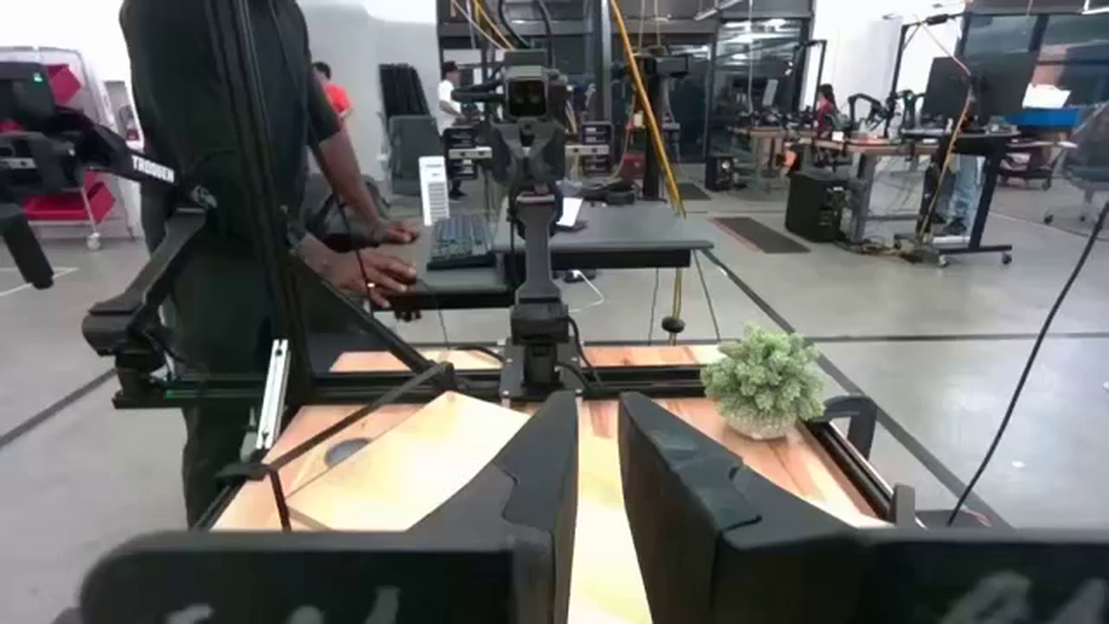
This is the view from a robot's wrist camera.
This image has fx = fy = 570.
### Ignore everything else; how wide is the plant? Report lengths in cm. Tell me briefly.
The true width of the plant is 14 cm.

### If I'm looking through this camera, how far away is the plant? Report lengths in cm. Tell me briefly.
The range from the camera to the plant is 67 cm.

